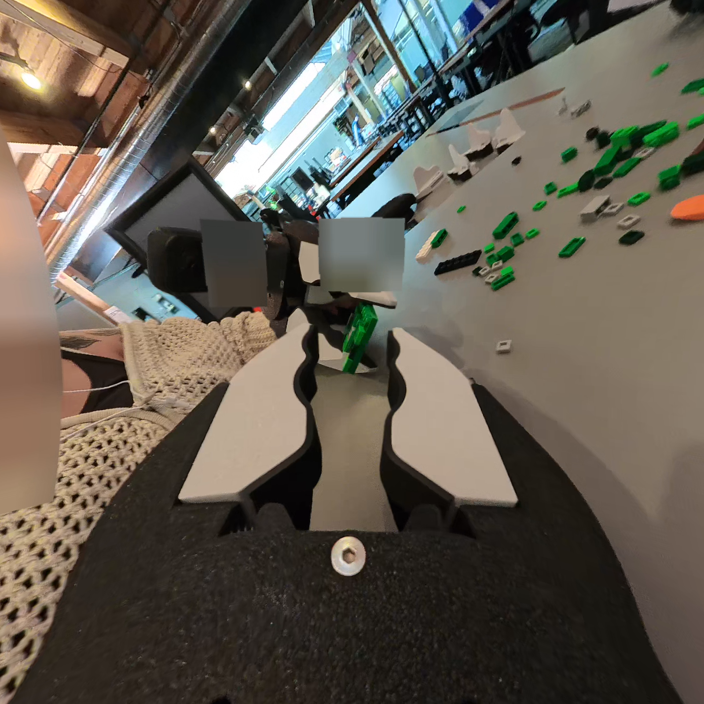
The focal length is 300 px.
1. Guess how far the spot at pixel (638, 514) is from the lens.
10.2 cm
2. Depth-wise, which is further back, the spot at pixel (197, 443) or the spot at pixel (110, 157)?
the spot at pixel (110, 157)
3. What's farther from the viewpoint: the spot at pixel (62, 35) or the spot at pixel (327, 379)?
the spot at pixel (62, 35)
